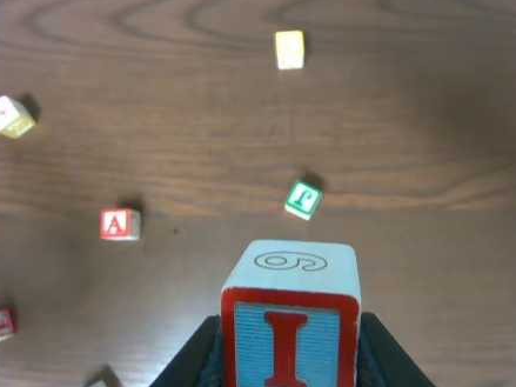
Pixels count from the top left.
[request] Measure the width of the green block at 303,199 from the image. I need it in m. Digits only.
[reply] 0.031
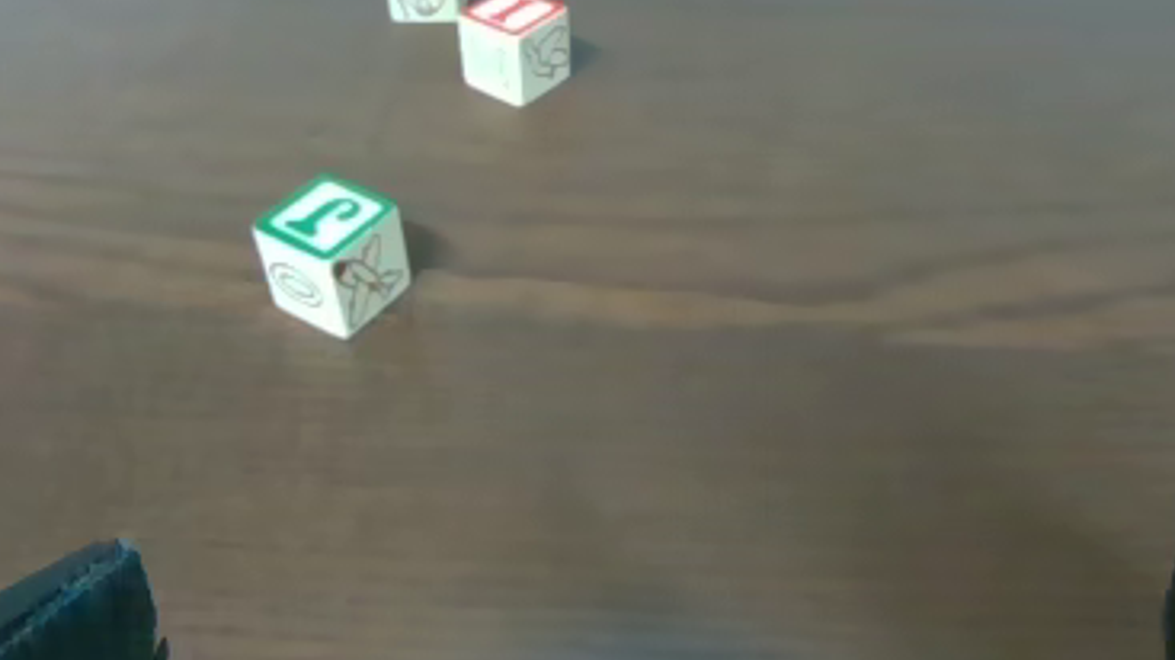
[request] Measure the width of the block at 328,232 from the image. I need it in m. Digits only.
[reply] 0.044
